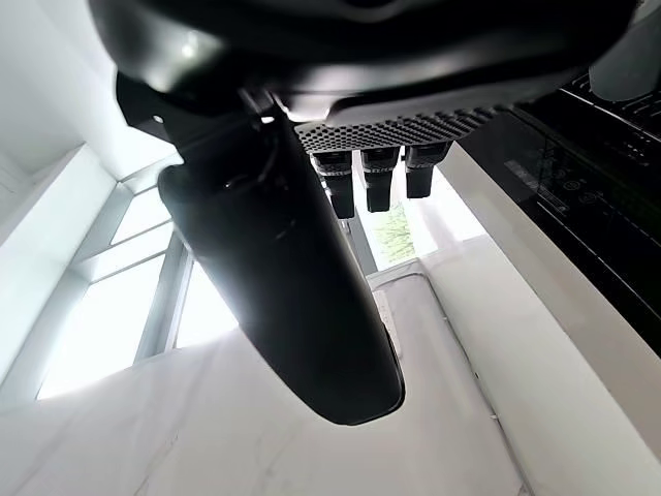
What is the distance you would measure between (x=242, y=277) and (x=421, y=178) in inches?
5.37

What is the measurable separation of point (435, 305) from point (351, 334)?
0.813 meters

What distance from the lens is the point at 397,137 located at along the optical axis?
0.082 m

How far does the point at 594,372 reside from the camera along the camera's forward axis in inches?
8.04

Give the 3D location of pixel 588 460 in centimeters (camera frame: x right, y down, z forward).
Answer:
(22.3, 17.5, 26.7)

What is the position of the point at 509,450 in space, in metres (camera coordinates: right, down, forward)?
(0.311, 0.333, 0.542)

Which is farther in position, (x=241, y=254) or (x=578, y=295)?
(x=578, y=295)

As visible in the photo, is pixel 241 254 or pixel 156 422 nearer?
pixel 241 254

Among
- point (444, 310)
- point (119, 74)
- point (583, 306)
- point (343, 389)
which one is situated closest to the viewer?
point (119, 74)

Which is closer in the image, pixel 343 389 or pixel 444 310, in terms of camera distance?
pixel 343 389

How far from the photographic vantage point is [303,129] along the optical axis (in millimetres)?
75

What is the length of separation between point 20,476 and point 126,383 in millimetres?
388

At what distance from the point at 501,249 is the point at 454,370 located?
0.483 metres

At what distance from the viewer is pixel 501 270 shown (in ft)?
1.009

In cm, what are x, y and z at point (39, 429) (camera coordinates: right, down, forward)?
(-99.1, 58.1, 104.3)

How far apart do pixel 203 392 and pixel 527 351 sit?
891 mm

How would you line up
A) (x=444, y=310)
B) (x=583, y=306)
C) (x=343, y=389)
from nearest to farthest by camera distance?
(x=343, y=389) < (x=583, y=306) < (x=444, y=310)

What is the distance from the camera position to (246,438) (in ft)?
2.569

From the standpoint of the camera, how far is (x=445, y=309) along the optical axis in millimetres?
751

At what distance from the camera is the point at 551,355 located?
27.0 cm

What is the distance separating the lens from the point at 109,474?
0.844m

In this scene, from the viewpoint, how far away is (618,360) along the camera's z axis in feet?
0.660

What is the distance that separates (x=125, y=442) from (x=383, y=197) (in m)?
1.109
